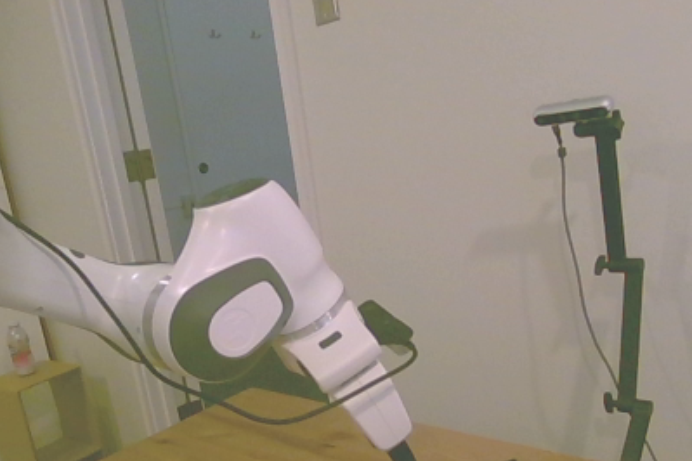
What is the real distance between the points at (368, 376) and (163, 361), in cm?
17.1
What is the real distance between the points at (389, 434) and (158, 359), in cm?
20.7
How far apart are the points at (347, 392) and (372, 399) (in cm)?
2.2
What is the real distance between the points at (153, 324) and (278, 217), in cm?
13.4
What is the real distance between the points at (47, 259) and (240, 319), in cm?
16.8
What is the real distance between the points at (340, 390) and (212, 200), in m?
0.19
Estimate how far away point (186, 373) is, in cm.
53.8
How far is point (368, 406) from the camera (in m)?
0.58
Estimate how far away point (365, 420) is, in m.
0.59
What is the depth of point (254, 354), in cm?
54.6
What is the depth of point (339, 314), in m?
0.61
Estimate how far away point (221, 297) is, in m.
0.53
